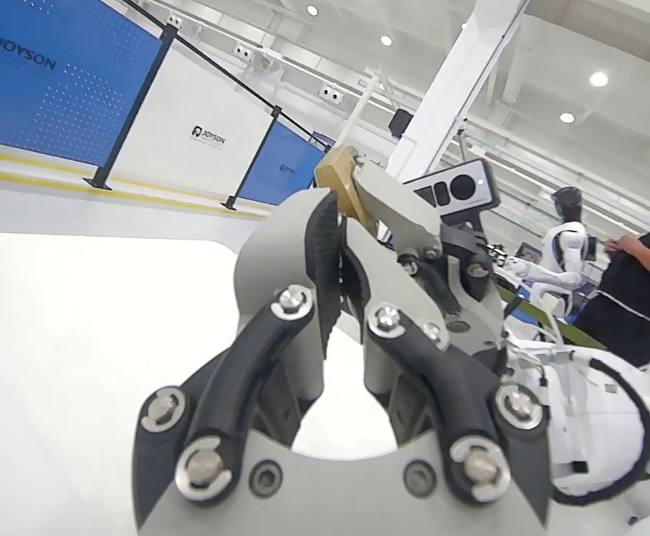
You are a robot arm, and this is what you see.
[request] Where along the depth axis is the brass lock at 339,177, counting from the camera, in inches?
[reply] 6 in
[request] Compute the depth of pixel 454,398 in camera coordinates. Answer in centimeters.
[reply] 8 cm
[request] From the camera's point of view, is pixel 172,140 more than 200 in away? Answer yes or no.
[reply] no
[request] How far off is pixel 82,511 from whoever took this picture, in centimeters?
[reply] 26 cm
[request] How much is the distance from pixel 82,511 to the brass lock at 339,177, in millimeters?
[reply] 281 mm
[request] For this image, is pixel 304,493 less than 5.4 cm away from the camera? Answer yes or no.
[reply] no
